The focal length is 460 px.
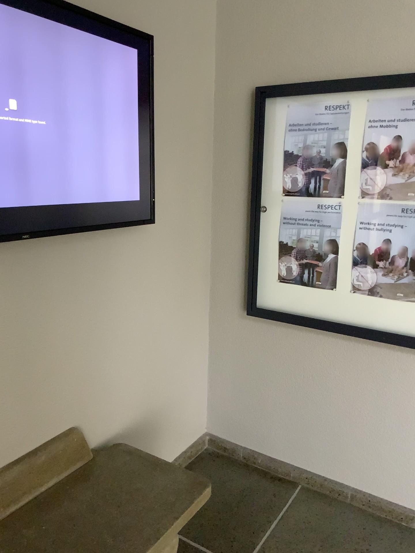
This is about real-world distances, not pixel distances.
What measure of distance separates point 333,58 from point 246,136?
520 millimetres

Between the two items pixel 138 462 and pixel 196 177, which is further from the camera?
pixel 196 177

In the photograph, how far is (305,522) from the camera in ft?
7.02

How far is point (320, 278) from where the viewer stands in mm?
2217

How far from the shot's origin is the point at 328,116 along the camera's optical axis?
2053 mm

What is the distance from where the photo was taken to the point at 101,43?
5.21 ft

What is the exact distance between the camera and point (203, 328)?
2602mm

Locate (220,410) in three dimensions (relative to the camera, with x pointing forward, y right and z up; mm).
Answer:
(2688, 81, -819)

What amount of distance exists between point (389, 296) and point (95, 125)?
1.41 meters

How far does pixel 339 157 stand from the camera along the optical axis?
2062 millimetres

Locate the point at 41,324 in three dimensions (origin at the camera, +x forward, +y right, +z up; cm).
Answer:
(164, -59, -19)

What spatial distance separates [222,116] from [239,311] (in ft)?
3.35

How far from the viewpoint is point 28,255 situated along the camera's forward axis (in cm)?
155

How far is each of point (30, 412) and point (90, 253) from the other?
0.63 m

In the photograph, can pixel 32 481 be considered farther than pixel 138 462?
No

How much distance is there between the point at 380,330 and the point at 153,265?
1.08 meters

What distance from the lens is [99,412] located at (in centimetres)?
197

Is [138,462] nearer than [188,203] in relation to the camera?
Yes

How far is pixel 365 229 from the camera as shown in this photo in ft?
6.76

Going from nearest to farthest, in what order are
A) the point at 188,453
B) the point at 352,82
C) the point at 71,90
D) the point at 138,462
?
the point at 71,90, the point at 138,462, the point at 352,82, the point at 188,453

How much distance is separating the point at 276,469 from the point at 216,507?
428 mm

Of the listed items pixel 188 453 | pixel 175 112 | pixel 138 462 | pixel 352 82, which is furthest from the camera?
pixel 188 453

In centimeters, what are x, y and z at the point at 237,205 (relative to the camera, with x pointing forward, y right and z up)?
(239, 16, 34)
